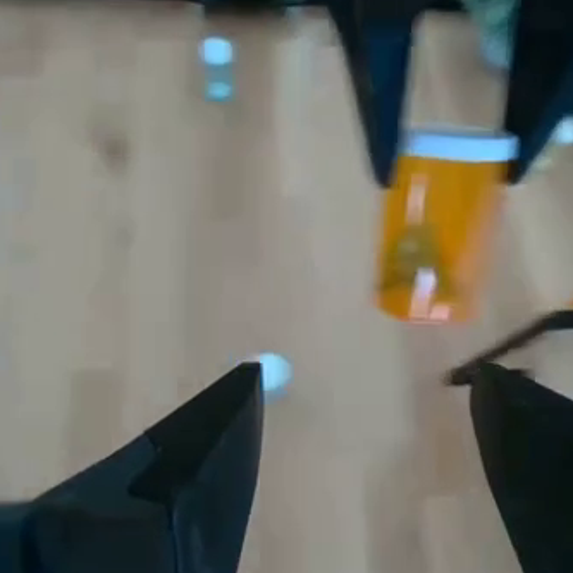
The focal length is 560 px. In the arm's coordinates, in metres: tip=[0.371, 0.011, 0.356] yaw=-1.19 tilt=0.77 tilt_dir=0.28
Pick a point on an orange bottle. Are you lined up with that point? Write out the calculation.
Orange bottle: at (443, 198)
Where the gripper would land if lowered straight down: (279, 506)
Error right in the picture ≈ 0.038 m
Error up in the picture ≈ 0.081 m
Picture right, in the arm's axes = (cos(yaw), sin(yaw)) = (cos(-1.19), sin(-1.19)) = (0.372, -0.928)
Picture up, in the arm's axes = (-sin(yaw), cos(yaw)) = (0.928, 0.372)
Move = error right × picture right + error up × picture up = 0.038 × (0.372, -0.928) + 0.081 × (0.928, 0.372) = (0.089, -0.005) m
New position = tip + move = (0.371, 0.011) + (0.089, -0.005) = (0.460, 0.006) m
Distance to move = √(0.089² + (-0.005)²) = 0.089 m
Lined up (within 0.02 m)? 0.089 ≥ 0.02, so no
